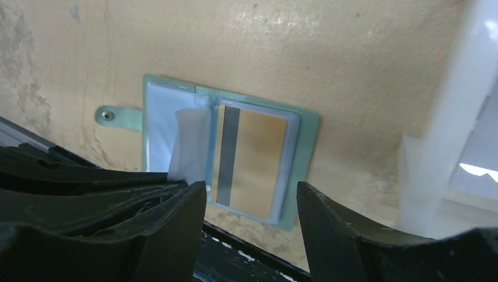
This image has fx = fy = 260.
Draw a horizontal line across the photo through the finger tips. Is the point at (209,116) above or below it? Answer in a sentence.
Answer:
The point at (209,116) appears above the finger tips in the photo.
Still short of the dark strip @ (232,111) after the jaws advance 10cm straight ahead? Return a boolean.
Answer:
False
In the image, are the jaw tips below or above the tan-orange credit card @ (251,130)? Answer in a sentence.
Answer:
In the image, the jaw tips are below the tan-orange credit card @ (251,130).
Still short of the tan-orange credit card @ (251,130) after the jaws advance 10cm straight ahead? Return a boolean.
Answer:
False
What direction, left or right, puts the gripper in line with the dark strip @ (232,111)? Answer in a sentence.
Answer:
From the hand's current position, the dark strip @ (232,111) is to the left.
